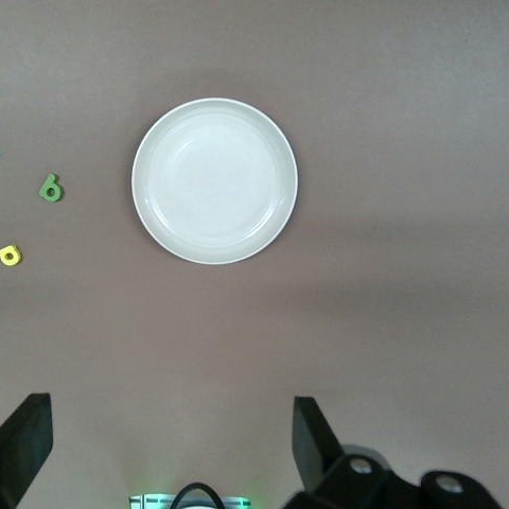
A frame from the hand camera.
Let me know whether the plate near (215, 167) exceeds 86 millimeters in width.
Yep
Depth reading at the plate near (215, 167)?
505 millimeters
